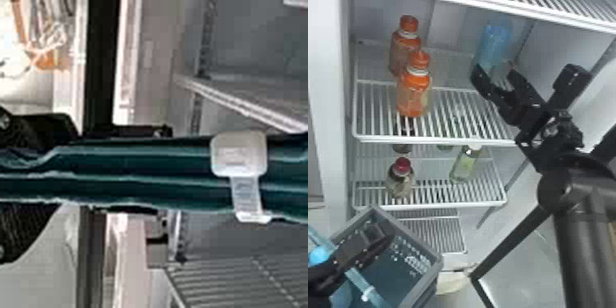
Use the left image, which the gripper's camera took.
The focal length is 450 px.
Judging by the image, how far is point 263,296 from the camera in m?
0.603

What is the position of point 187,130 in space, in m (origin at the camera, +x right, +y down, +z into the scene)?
(0.050, -0.033, 0.637)

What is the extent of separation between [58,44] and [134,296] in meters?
0.366

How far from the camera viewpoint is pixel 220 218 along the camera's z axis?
70.0 centimetres

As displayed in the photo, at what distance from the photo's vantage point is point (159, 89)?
0.604 metres

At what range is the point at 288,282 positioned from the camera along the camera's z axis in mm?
647

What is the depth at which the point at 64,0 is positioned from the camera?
579 millimetres

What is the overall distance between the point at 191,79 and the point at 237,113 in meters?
0.139

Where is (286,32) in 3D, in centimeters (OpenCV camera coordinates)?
(19.1, -17.5, 63.2)

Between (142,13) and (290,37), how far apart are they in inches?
8.61

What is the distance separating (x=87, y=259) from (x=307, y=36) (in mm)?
442

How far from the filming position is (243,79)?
621 millimetres

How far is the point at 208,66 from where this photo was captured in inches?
24.05

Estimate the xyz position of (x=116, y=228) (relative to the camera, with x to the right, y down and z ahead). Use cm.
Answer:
(-5.2, 10.6, 62.9)

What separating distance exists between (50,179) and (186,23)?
1.681ft

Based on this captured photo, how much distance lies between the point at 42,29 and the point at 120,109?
0.140m

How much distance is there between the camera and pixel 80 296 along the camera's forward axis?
619mm

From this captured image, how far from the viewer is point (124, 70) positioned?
23.12 inches
